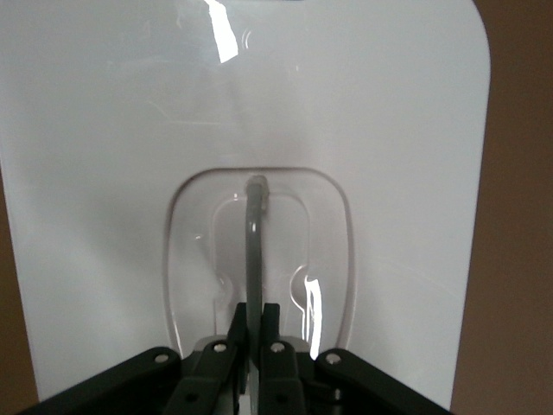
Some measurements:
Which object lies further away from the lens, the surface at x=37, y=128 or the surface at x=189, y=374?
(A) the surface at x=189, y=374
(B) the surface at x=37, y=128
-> (B)
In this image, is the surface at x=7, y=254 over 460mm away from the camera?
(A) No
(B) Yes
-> (A)
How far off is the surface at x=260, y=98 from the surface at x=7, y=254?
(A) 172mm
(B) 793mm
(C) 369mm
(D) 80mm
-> (A)
